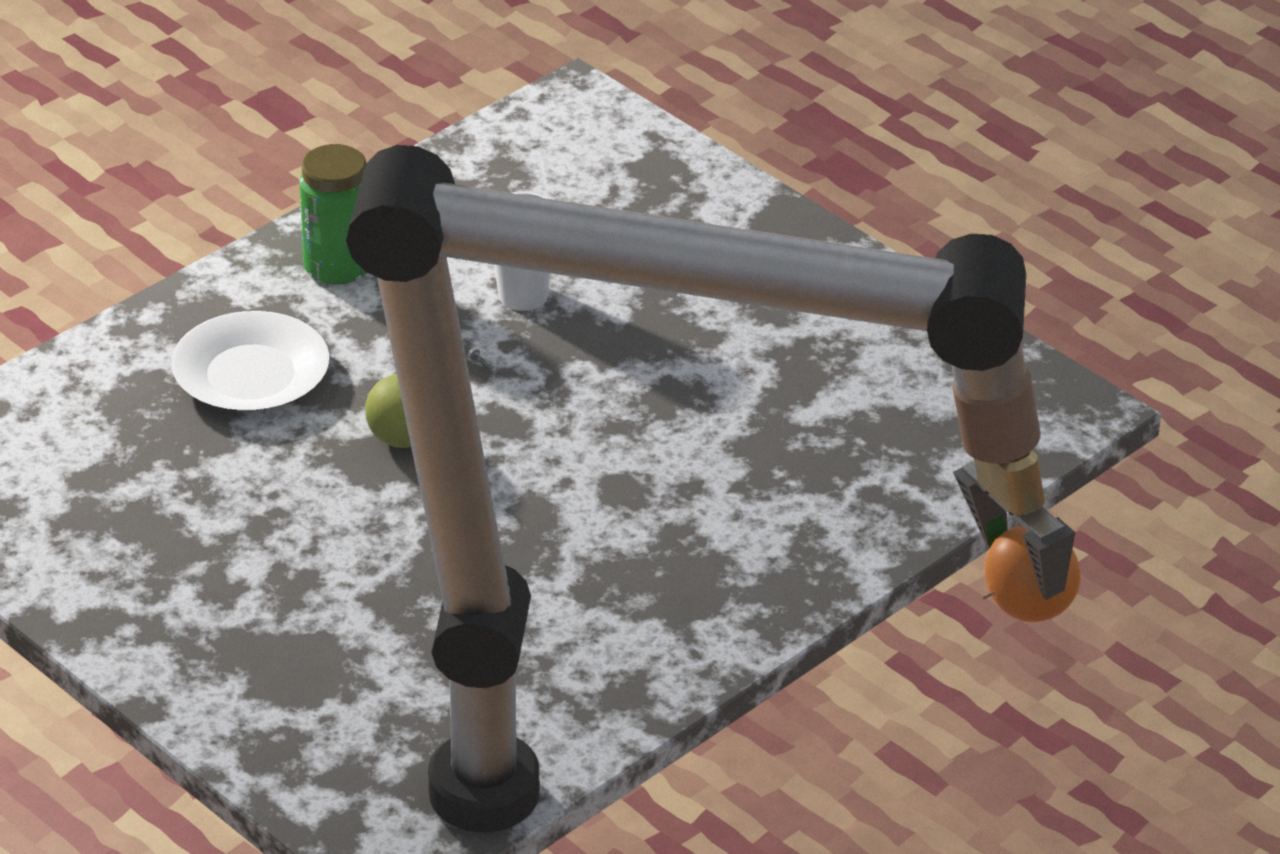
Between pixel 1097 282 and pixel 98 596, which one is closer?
pixel 98 596

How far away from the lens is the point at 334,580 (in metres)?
3.496

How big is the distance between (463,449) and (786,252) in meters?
0.306

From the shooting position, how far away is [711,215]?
390.6 centimetres

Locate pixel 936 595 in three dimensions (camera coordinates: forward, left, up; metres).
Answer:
(4.841, -0.354, -0.201)

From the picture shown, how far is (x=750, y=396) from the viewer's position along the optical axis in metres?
3.696

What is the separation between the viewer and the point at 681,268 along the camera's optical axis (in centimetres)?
290.4

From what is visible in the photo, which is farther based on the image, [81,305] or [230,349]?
[81,305]

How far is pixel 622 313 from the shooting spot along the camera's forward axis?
12.426 feet

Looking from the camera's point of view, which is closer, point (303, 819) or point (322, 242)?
point (303, 819)

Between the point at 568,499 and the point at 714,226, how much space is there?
0.704 metres

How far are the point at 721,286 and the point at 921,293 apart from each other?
144mm

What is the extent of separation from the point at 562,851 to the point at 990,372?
1.685 metres

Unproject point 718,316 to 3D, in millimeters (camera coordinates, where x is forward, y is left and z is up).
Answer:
(3786, -73, 103)

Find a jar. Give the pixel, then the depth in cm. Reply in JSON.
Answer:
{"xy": [329, 211], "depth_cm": 375.3}

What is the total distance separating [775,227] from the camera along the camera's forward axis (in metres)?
3.893

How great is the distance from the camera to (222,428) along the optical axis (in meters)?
3.651

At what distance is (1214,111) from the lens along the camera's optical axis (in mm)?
5616
